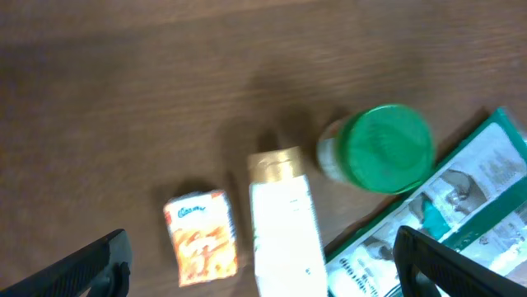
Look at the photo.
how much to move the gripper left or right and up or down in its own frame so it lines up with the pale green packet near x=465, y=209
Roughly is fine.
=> right 0.20 metres, down 0.10 metres
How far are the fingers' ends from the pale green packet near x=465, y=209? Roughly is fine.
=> roughly 0.27 metres
